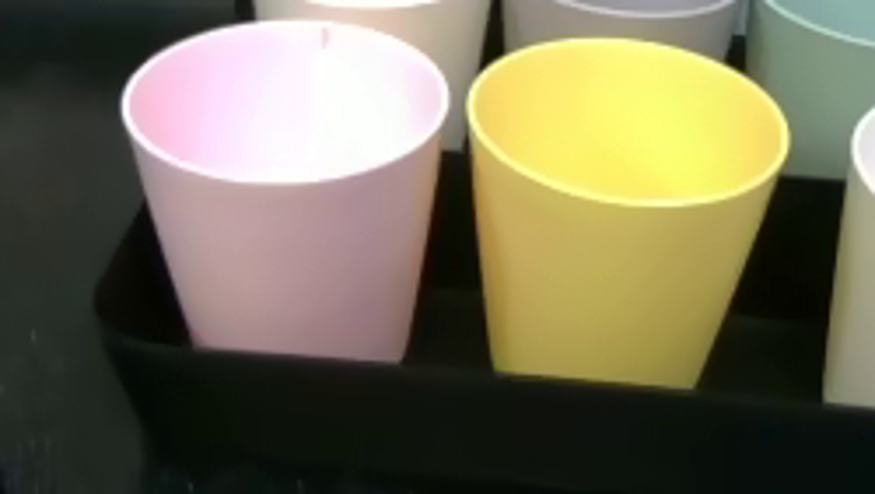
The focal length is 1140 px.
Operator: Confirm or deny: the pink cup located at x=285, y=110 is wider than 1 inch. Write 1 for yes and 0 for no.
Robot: 1
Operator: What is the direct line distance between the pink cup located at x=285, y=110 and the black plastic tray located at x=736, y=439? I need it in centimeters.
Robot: Best guess: 13.9 centimeters.
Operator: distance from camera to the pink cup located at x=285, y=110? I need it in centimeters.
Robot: I'd say 29.4 centimeters.
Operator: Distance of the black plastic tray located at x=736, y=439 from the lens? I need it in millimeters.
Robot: 266 millimeters or so.
